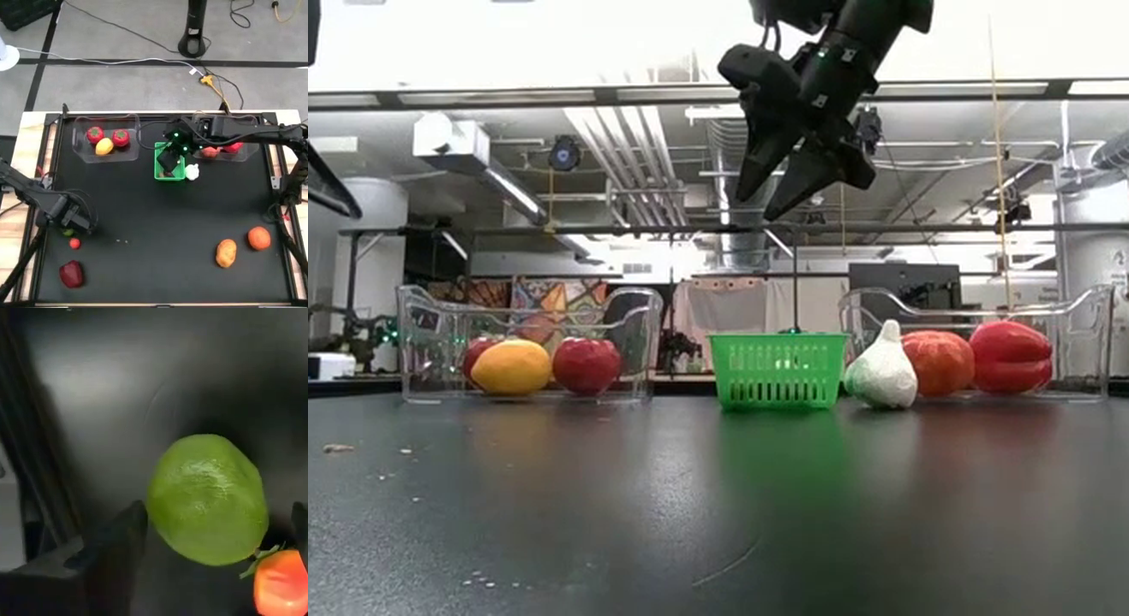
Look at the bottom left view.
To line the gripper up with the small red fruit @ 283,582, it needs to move 2.8 centimetres to the right.
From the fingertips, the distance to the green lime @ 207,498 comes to 1.6 centimetres.
